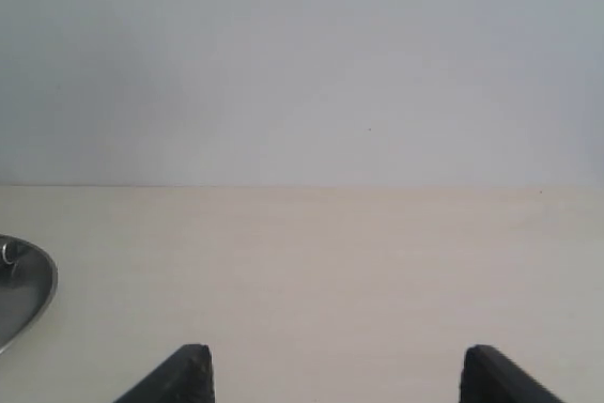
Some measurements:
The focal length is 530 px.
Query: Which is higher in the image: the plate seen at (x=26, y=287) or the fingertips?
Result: the plate seen at (x=26, y=287)
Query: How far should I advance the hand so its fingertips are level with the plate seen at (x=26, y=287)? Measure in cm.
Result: 31.5 centimeters
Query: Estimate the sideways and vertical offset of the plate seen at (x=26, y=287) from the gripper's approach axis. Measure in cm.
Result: left: 26.2 centimeters; down: 13.0 centimeters
